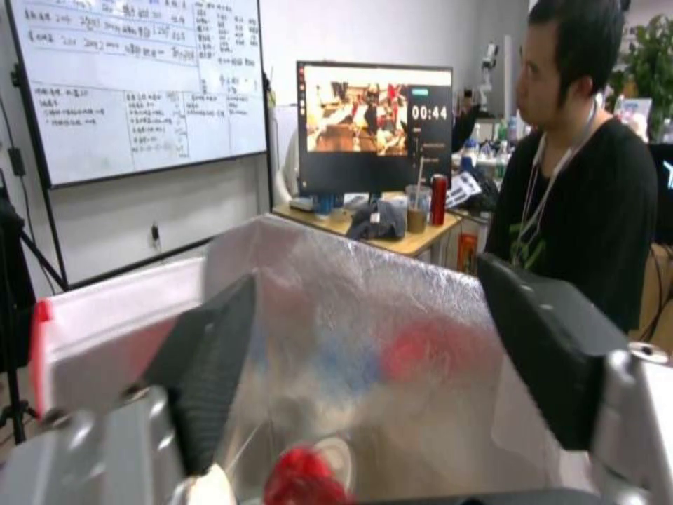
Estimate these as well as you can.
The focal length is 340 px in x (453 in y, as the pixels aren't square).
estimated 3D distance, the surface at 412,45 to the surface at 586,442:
467cm
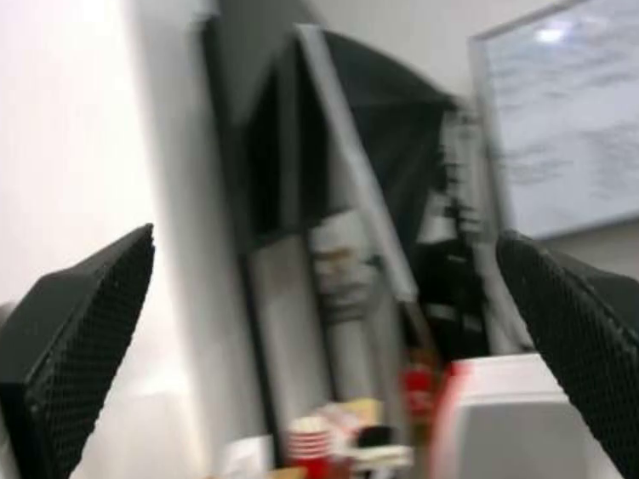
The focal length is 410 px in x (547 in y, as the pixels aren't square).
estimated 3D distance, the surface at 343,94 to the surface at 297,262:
42cm
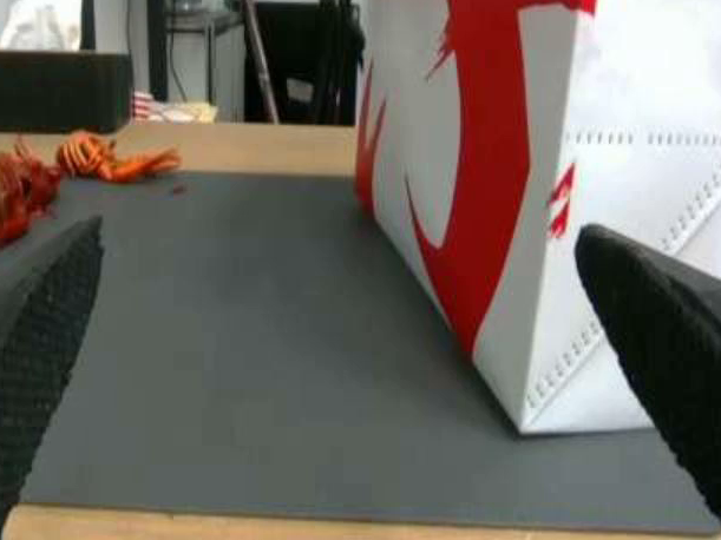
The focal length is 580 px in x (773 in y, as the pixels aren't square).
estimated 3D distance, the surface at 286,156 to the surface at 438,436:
44cm
